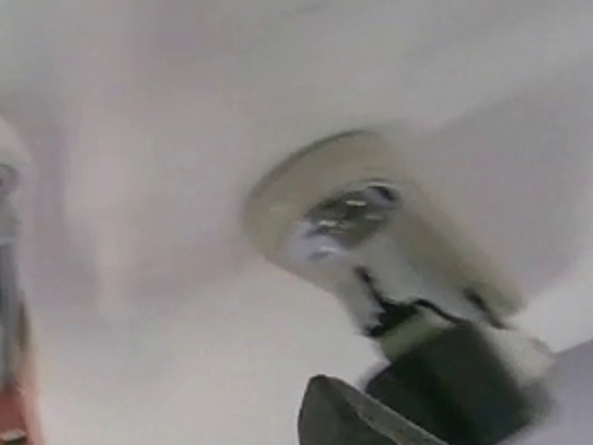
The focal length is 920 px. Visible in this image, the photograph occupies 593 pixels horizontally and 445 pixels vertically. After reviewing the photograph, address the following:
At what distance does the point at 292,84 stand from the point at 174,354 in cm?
9.6

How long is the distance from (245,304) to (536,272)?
121mm

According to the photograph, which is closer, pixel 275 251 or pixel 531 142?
pixel 275 251

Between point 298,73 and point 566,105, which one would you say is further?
point 566,105

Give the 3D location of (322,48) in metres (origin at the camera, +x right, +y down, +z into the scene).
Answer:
(0.004, -0.031, 0.174)

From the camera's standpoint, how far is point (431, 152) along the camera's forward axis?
0.740 ft

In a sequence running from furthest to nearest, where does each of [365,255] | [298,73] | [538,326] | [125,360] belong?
1. [538,326]
2. [125,360]
3. [365,255]
4. [298,73]

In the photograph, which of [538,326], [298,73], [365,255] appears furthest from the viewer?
[538,326]

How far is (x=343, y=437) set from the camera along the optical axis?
0.424 feet

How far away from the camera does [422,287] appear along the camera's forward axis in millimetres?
205

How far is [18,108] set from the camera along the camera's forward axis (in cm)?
14.6

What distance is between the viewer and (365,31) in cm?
17.7

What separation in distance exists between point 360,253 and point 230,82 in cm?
5.5

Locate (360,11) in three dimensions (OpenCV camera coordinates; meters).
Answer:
(0.010, -0.037, 0.171)

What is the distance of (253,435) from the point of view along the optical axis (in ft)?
1.073

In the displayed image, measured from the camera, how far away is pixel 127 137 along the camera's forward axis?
167 mm

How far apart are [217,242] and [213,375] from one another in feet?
0.231

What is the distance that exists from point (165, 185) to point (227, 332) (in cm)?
7.6

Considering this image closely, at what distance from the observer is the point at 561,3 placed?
0.667 feet

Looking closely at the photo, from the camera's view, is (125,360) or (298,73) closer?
(298,73)

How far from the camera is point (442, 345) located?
0.193m

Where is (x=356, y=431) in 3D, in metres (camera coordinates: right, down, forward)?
(0.007, 0.028, 0.124)

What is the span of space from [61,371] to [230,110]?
87mm
